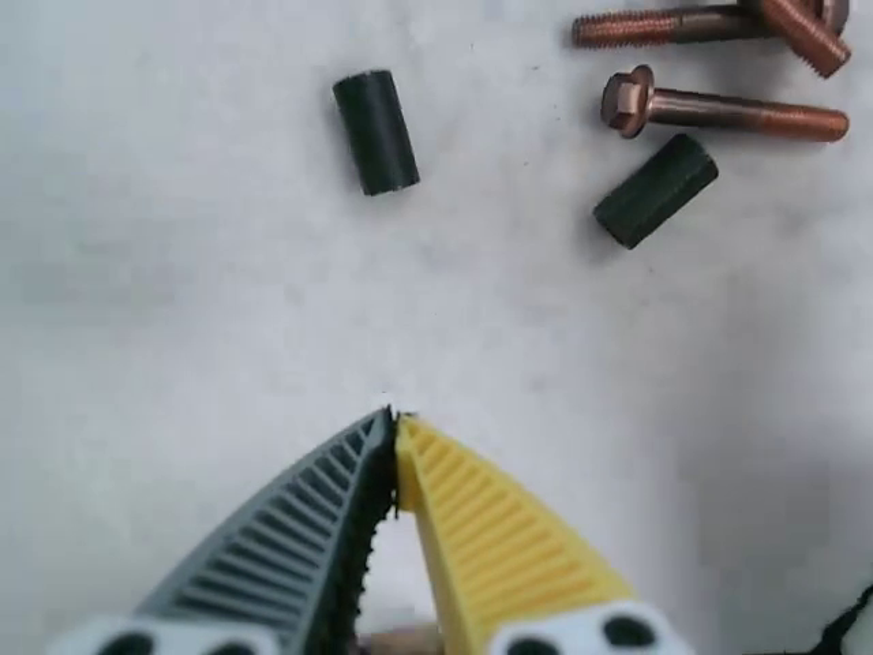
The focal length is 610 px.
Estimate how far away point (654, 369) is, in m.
0.214
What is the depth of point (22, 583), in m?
0.229
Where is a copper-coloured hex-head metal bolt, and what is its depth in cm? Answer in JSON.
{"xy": [632, 103], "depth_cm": 18.2}
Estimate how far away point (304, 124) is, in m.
0.201
